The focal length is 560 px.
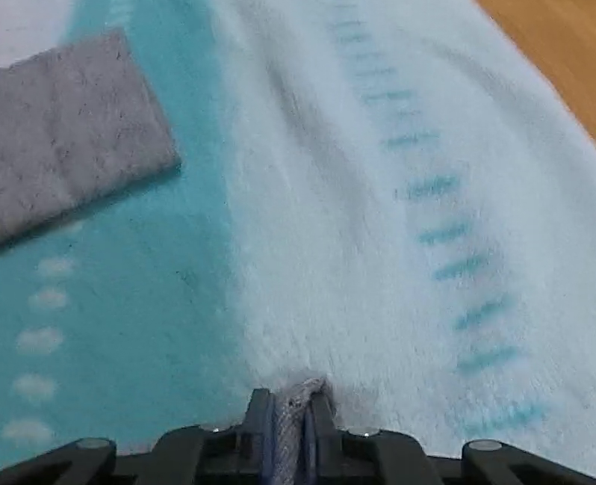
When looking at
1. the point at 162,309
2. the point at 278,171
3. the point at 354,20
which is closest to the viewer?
the point at 162,309

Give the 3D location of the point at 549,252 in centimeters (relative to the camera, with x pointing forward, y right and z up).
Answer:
(18.5, 9.0, -0.3)

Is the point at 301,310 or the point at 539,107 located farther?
the point at 539,107

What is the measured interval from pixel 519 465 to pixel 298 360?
0.093 m

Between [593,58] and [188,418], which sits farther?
[593,58]

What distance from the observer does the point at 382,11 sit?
0.307 m

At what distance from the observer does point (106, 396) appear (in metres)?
0.158

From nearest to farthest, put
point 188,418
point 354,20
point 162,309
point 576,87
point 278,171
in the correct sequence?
point 188,418
point 162,309
point 278,171
point 354,20
point 576,87

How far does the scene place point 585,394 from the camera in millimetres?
148

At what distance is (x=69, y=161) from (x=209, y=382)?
0.403 ft

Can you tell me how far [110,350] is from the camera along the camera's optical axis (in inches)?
6.64

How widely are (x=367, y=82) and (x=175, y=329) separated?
0.493ft

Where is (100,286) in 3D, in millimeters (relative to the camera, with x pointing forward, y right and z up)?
(185, -69, -15)

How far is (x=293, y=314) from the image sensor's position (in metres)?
0.174

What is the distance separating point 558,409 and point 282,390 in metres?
0.083

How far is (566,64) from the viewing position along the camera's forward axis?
0.892m

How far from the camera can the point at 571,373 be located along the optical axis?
0.503 ft

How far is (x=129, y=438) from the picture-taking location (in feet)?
0.490

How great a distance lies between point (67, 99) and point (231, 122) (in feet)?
0.291

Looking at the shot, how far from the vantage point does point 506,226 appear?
19.3 cm

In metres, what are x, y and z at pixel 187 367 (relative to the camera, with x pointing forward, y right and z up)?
(0.164, -0.034, -0.038)

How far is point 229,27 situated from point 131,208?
0.144 m
